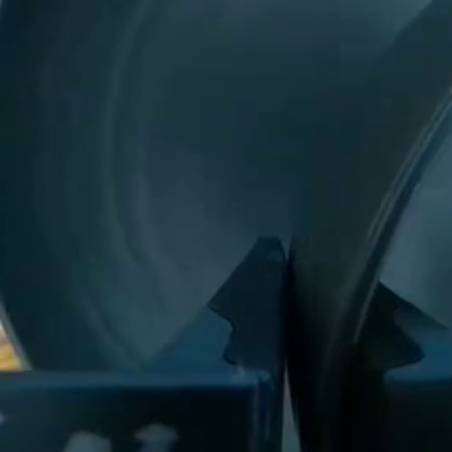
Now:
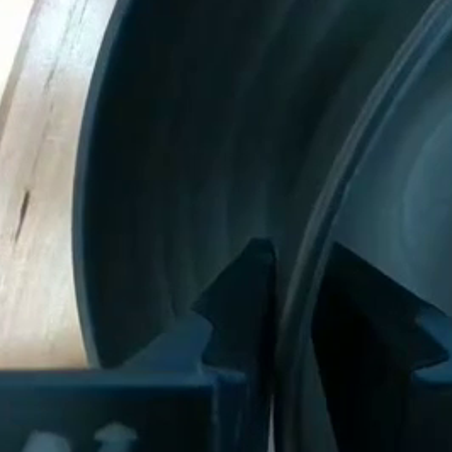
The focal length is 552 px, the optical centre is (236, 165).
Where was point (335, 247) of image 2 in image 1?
on the gripper
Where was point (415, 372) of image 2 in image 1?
on the gripper
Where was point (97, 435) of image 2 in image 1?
on the gripper
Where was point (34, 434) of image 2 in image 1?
on the gripper
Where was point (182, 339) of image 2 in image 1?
on the gripper
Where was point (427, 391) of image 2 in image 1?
on the gripper
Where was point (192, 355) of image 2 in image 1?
on the gripper
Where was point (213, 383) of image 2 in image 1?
on the gripper
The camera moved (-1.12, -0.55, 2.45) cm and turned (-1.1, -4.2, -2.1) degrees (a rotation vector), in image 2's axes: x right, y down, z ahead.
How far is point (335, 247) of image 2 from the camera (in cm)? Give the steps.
Same point in image 1: it moves with the camera, so can't triangulate
Depth by eye ~ 9.7 cm
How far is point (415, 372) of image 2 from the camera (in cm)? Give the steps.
Same point in image 1: it moves with the camera, so can't triangulate
Depth by eye ~ 5.7 cm
